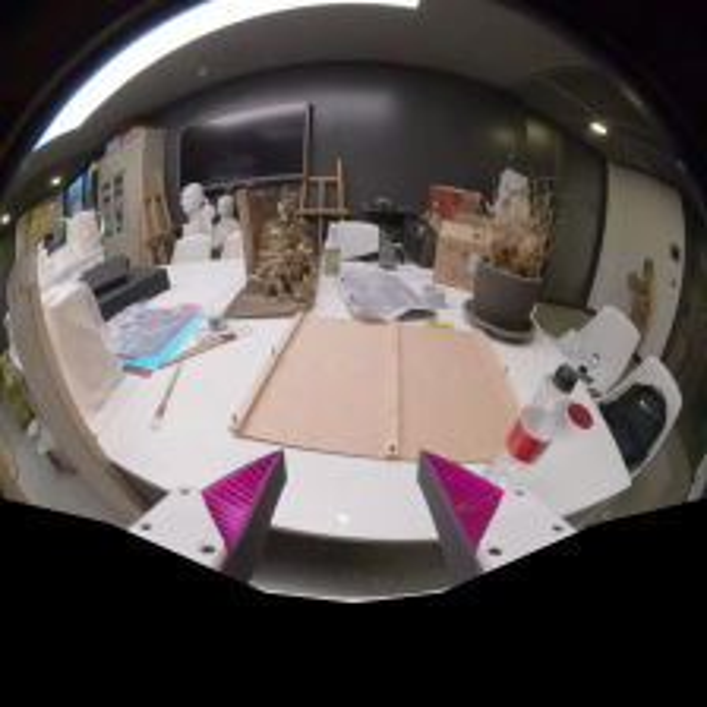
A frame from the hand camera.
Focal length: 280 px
Operator: Now determine: the white table at (380, 500) or point (159, 415), which is farther from the camera?
Robot: Point (159, 415) is further.
Operator: Depth comparison between the brown board at (370, 386) and point (374, 213): which is farther?
Robot: Point (374, 213) lies farther out.
Operator: the depth at point (519, 156)?
Robot: 2.002 m, roughly.
Operator: What's the range from the camera to point (358, 408)?
Robot: About 0.514 m from the camera.
Operator: Tell me the distance between the camera and point (465, 257).
Robot: About 1.005 m from the camera.
